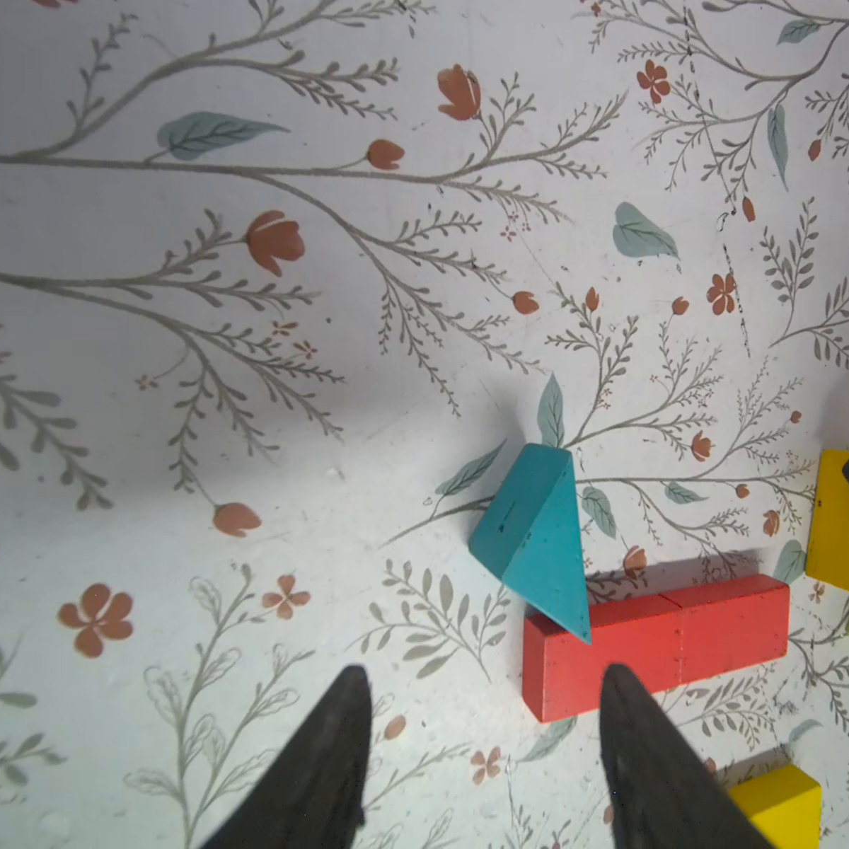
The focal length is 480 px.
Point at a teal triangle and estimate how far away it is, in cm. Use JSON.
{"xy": [533, 535], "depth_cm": 13.8}
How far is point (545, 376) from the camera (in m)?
0.169
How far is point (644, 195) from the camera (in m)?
0.180
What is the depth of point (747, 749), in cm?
22.0
